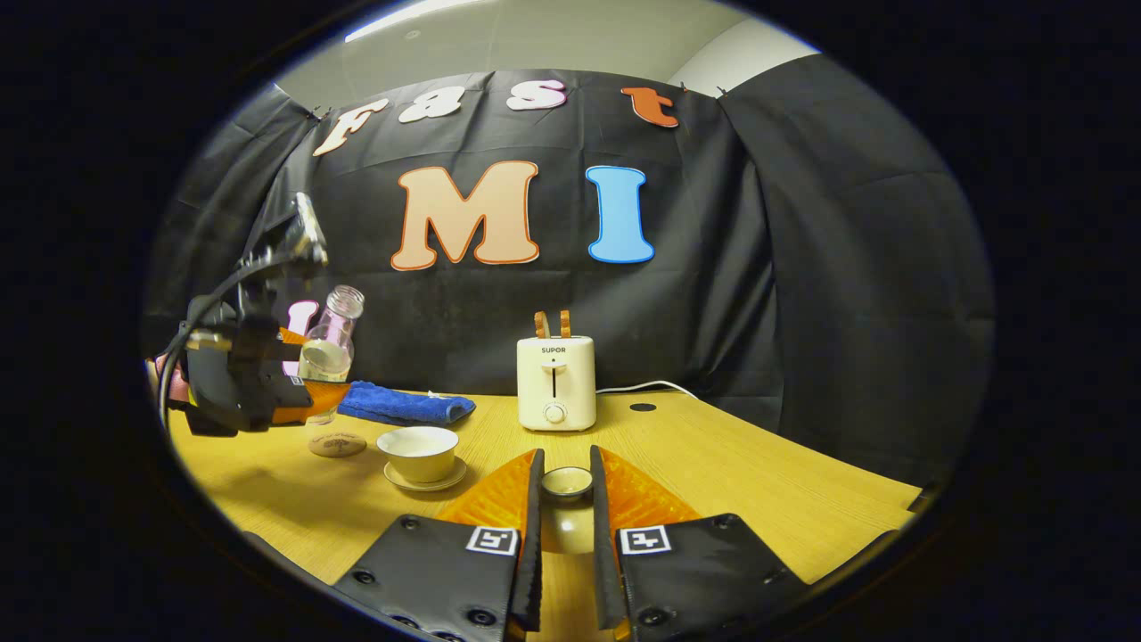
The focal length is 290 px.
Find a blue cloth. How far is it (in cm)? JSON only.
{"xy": [378, 404], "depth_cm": 42.7}
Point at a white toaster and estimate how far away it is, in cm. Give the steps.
Location: (553, 359)
Opposite edges: (517, 385), (594, 383)
Apparent span = √((594 - 517)² + (385 - 383)²) = 77 px
Real span ≈ 12.6 cm
Depth = focal length × real span / apparent span = 290 × 12.6 / 77 = 47.5 cm
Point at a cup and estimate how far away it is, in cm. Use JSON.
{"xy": [417, 447], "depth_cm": 25.5}
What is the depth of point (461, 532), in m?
0.06
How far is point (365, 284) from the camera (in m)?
0.64
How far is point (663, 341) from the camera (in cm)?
68.9
